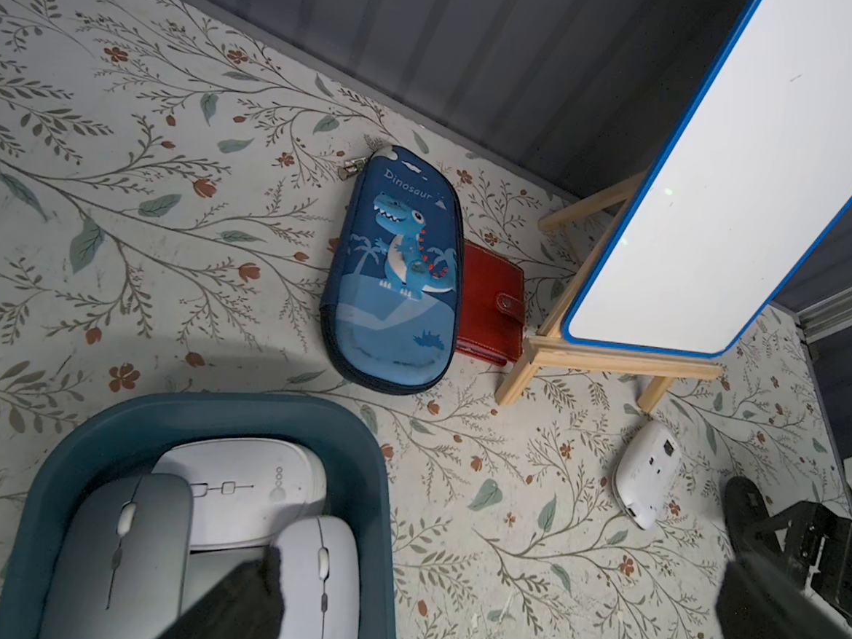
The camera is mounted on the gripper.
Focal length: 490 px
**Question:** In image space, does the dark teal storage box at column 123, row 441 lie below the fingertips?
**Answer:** no

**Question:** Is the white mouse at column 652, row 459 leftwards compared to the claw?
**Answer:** no

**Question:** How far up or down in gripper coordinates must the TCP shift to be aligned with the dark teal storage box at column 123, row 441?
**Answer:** 9.1 cm down

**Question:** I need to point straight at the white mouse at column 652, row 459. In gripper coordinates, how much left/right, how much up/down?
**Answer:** 15.2 cm right and 24.7 cm down

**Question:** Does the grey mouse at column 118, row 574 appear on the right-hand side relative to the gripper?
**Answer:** no

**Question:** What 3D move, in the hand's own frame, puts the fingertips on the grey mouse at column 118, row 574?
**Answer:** 17.7 cm left, 12.2 cm down and 9.0 cm forward

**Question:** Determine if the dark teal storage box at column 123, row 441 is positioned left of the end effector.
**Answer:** yes

